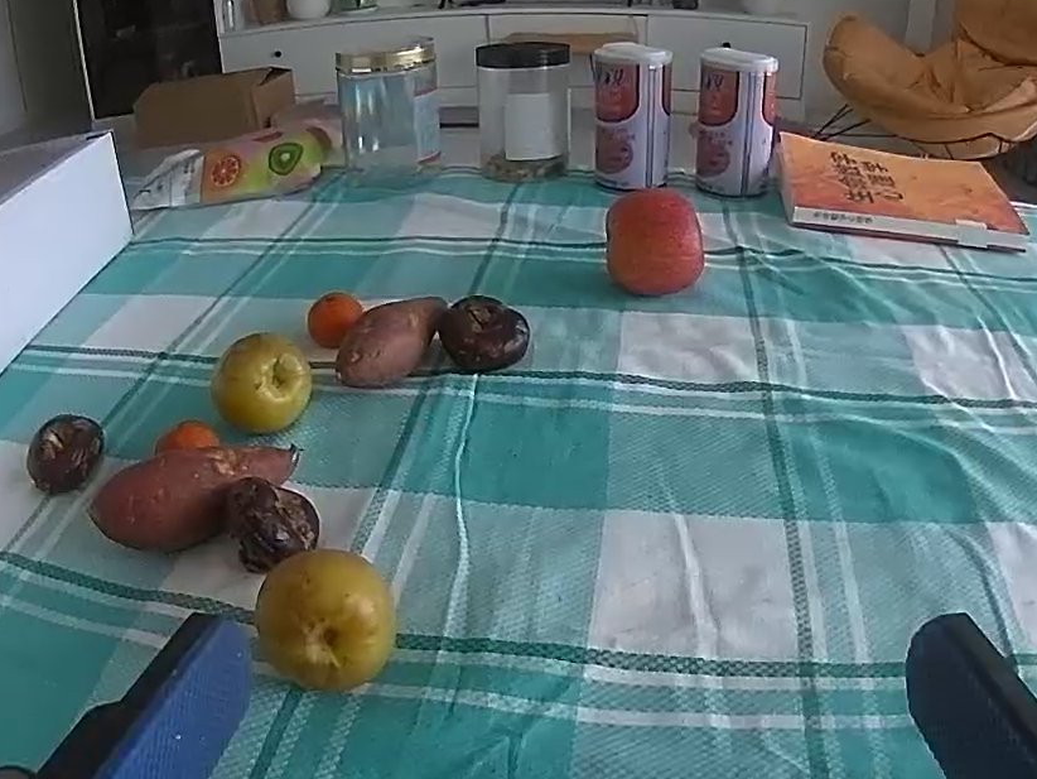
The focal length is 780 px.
Prompt: If a ripple spread out evenly in all directions from the camera, which object would it pass first, the sweet potato at (167, 504) or the red apple at (650, 230)?
a: the red apple b: the sweet potato
Response: b: the sweet potato

Prompt: If only the left half of the picture were kept, would the sweet potato at (167, 504) be cropped out?
a: no b: yes
Response: a: no

Prompt: Which side of the image centre is crowded by the sweet potato at (167, 504), left or right?
a: left b: right
Response: a: left

Prompt: Discarding the one that sits higher in the picture, which of the red apple at (650, 230) or the sweet potato at (167, 504) is kept?
a: the red apple b: the sweet potato
Response: b: the sweet potato

Prompt: If pixels are streamed from the bottom row upward, does the sweet potato at (167, 504) arrive before the dark brown rotten fruit at (482, 332)?
a: no b: yes
Response: b: yes

Prompt: If a robot asked for the leftmost of the red apple at (650, 230) and the dark brown rotten fruit at (482, 332) picked the red apple at (650, 230), did it make a mistake?
a: yes b: no
Response: a: yes

